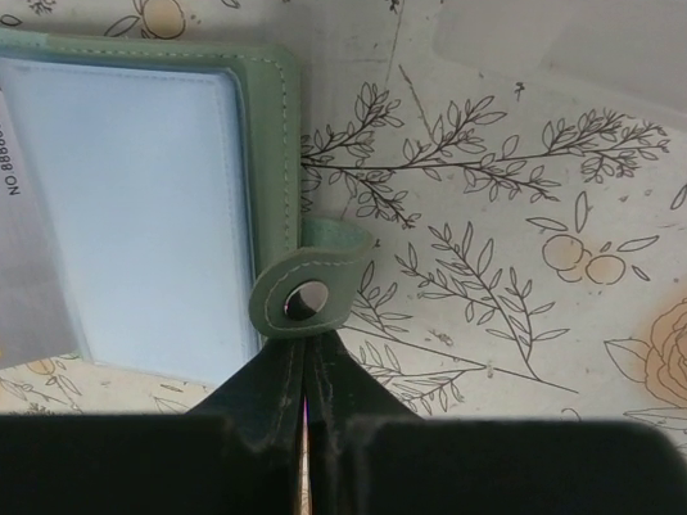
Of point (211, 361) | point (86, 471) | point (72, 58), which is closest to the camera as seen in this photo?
point (86, 471)

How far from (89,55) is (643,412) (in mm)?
162

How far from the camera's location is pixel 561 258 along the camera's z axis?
0.13 meters

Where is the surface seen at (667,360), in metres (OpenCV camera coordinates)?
(0.079, 0.025, 0.140)

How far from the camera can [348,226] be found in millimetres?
138

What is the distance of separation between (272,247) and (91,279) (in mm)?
55

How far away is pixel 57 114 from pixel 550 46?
10.6 cm

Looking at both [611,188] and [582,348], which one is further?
[582,348]

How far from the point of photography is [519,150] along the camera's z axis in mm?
121

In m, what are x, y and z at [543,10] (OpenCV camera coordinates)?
(0.024, -0.030, 0.069)

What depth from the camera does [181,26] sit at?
0.12 metres

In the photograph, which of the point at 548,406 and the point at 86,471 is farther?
the point at 548,406

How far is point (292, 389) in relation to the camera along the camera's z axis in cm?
8.9

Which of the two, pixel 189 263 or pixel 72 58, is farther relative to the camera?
pixel 189 263

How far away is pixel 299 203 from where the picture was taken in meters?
0.13

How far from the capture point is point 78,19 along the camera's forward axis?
12.4 cm

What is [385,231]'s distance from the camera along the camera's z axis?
137mm

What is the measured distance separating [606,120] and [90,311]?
0.466 ft

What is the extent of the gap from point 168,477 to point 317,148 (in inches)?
4.15

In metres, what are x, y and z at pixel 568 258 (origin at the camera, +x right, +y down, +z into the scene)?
(0.052, 0.000, 0.132)

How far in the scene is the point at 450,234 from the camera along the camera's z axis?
13.4cm

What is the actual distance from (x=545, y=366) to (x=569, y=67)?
92 mm

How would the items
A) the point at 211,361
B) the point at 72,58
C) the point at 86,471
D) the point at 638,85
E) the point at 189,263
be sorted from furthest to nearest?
the point at 211,361, the point at 189,263, the point at 72,58, the point at 638,85, the point at 86,471
